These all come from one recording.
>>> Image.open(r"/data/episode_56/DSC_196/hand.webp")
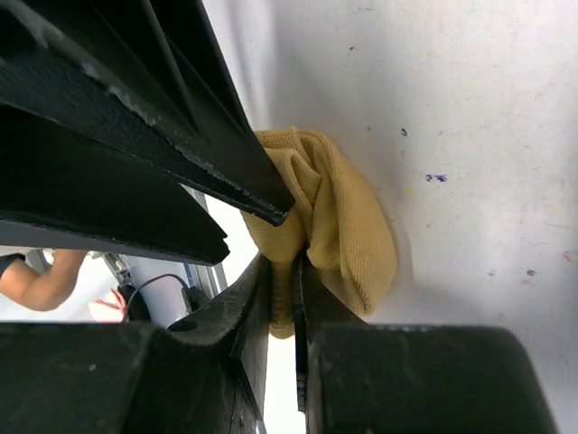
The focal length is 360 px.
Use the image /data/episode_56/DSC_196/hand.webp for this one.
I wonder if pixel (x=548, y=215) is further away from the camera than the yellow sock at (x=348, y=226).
No
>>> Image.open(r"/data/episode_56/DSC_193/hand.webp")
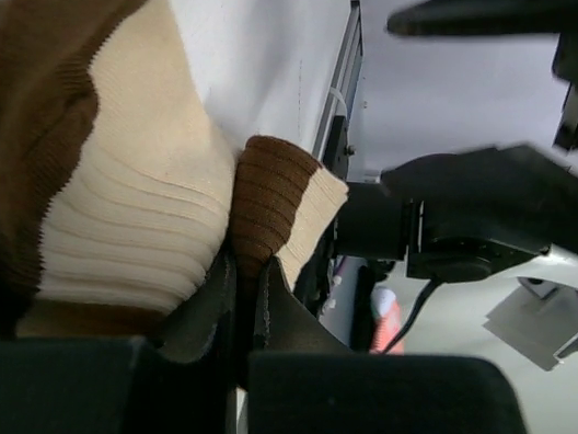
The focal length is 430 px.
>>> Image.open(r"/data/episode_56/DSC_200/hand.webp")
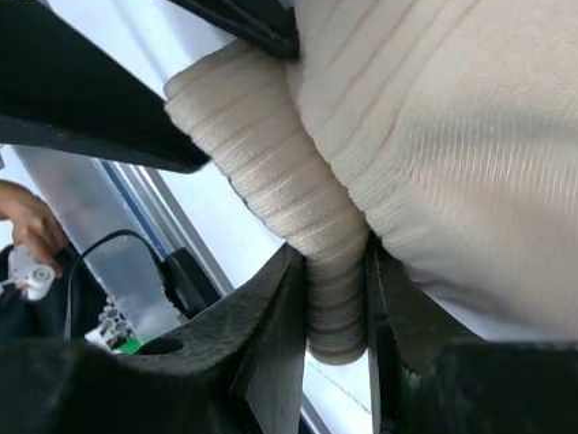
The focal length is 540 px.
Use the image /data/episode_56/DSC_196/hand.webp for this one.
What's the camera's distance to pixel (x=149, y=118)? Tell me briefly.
Roughly 6.9cm from the viewpoint.
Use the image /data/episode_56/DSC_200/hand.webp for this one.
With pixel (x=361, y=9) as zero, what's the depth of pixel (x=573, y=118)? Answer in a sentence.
Depth difference is -2.6cm.
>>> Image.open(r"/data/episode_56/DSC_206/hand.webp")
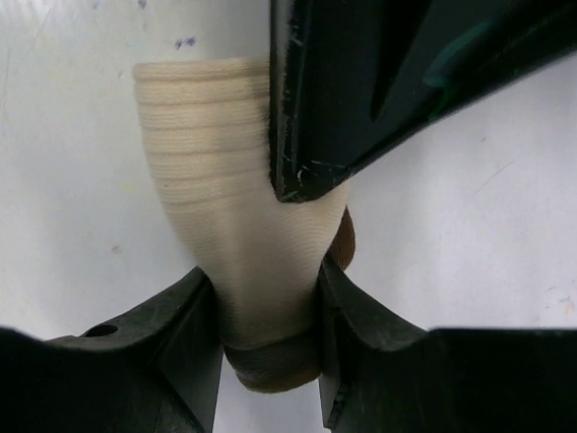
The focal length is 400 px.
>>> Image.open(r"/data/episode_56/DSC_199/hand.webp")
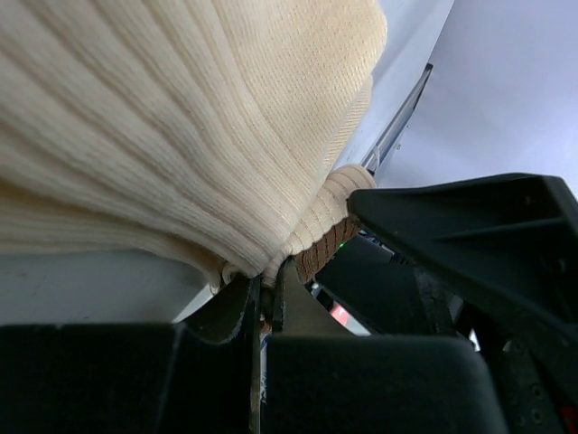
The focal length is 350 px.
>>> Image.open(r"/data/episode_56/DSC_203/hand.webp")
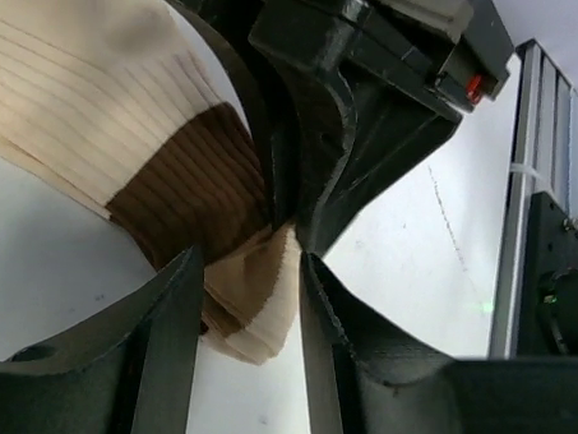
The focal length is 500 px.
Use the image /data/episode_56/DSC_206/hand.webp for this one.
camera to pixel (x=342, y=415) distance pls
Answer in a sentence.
I'd say 7.0cm.
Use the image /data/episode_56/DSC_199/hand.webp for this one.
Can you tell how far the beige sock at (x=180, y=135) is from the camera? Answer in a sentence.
The beige sock at (x=180, y=135) sits about 7.3cm away.
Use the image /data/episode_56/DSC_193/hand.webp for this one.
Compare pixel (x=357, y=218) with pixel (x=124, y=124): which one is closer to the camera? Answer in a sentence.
The nearer one is pixel (x=124, y=124).
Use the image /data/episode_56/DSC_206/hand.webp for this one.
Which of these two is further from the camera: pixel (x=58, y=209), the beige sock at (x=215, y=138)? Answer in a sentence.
Pixel (x=58, y=209) is farther.
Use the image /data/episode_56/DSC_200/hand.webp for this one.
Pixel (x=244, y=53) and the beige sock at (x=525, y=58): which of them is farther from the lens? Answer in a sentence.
The more distant is pixel (x=244, y=53).
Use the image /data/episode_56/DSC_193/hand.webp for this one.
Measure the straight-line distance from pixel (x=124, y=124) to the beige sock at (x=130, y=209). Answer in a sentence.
That's roughly 2.0cm.
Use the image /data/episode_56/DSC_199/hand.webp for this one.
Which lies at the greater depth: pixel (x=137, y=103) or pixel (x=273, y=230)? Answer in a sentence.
Pixel (x=273, y=230) lies farther out.
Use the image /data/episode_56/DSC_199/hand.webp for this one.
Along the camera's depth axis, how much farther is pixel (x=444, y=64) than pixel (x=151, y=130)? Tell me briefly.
39.6cm behind.
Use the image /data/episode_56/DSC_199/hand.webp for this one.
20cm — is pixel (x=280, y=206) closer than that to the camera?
Yes
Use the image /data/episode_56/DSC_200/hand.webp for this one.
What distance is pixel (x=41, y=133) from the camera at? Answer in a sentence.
I'd say 12.6cm.
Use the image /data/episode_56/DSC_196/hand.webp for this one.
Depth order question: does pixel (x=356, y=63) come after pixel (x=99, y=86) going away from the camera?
Yes
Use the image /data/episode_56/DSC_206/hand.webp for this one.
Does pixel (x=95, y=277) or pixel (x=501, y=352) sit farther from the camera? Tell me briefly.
Pixel (x=95, y=277).
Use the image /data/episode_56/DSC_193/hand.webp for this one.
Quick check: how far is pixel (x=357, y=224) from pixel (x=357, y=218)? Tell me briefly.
Approximately 0.4cm.
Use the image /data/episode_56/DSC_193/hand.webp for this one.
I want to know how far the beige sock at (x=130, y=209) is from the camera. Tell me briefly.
10.0cm from the camera.
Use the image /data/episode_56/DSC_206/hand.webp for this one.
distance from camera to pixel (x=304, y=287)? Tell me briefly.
Roughly 10.7cm.
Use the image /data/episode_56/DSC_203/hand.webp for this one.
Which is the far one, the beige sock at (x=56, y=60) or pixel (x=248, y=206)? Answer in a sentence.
Pixel (x=248, y=206) is more distant.
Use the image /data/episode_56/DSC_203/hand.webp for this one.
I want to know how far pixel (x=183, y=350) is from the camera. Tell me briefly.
11.8cm or so.
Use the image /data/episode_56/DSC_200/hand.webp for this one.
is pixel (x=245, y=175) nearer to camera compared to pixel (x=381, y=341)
No
